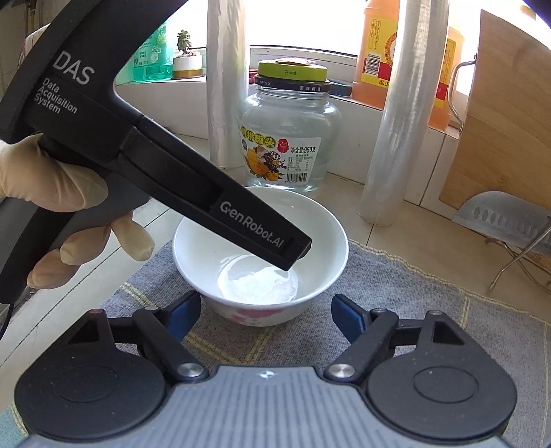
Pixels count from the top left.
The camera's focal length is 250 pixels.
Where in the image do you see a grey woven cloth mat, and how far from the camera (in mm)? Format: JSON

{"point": [396, 296], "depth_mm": 190}

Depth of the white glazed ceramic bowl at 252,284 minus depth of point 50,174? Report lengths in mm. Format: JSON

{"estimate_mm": 119}

